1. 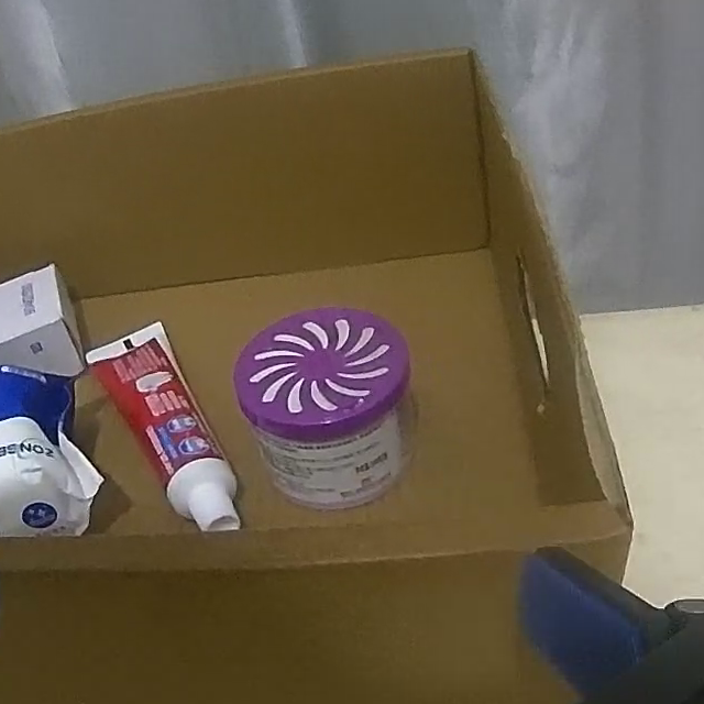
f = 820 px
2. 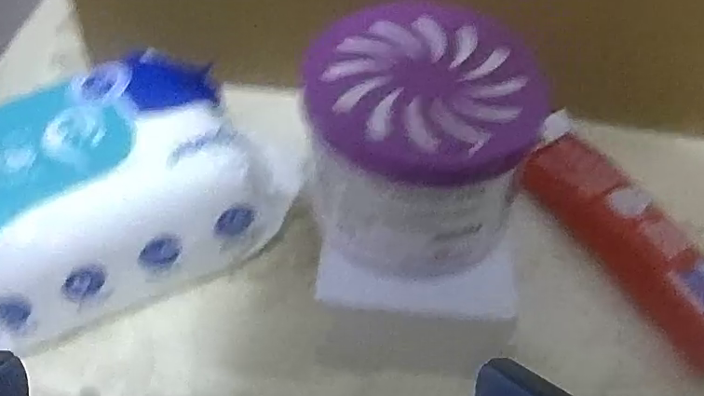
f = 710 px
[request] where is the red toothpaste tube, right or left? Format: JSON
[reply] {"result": "right"}
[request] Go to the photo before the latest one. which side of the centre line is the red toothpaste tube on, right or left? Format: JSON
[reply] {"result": "left"}
